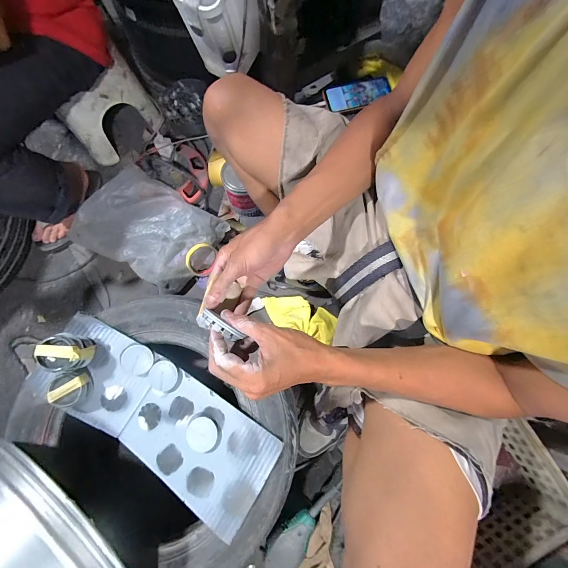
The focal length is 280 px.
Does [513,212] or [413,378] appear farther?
[413,378]

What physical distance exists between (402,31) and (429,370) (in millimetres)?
802

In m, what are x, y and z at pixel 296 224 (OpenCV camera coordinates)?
(0.015, -0.077, 0.362)

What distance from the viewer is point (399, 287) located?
366 millimetres

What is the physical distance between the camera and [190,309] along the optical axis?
57.4 cm

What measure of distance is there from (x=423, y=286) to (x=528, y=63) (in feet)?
0.707

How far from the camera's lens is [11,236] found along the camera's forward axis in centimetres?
69.8

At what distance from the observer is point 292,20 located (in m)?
0.534

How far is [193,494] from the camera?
505 millimetres

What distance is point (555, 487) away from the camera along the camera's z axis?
54.9cm

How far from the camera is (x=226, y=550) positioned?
48.1 cm

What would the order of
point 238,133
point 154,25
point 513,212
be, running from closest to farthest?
point 513,212
point 238,133
point 154,25

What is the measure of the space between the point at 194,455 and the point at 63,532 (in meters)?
0.195

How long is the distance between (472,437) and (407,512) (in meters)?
0.111

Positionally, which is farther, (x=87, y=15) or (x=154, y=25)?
(x=154, y=25)

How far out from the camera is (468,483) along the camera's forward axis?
30.7 cm

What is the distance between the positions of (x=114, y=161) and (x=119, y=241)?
0.315 m

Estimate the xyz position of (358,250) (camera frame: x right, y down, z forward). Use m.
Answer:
(0.108, -0.049, 0.414)

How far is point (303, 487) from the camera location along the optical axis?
663 millimetres

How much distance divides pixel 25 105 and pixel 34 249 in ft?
1.245

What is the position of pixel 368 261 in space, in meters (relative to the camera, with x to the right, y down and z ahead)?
(0.115, -0.030, 0.385)

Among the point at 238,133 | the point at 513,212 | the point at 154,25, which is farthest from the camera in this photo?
the point at 154,25

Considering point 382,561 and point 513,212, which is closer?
point 513,212
